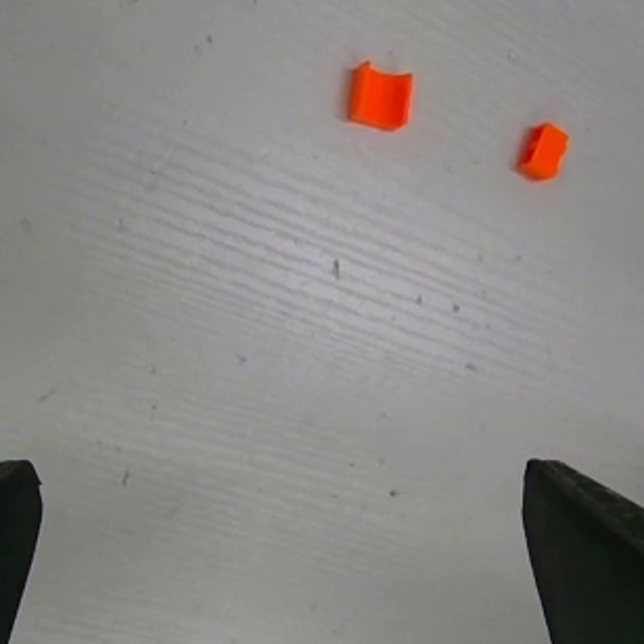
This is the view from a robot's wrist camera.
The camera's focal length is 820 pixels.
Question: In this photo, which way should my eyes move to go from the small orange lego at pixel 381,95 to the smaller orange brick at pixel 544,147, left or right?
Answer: right

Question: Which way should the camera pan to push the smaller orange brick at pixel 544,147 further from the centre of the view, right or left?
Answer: left

